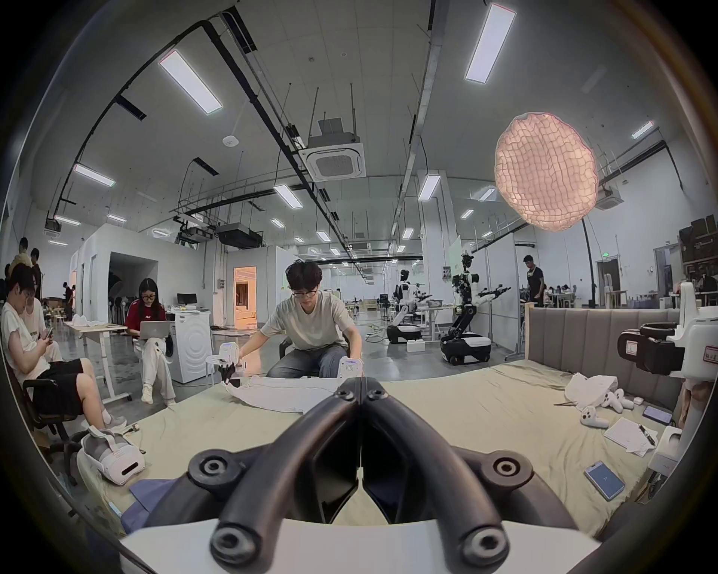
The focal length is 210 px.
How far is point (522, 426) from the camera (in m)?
0.49
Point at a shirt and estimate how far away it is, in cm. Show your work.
Position in the image: (318, 329)
Edge pixels: (265, 323), (350, 317)
Size in the image = sqrt((350 - 265)^2 + (323 - 317)^2) = 85 px
True size: about 62.7 cm
Distance = focal length * true size / size in the image = 210 * 62.7 / 85 = 154.9 cm
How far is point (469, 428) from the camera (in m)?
0.57
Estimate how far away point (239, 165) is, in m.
5.01
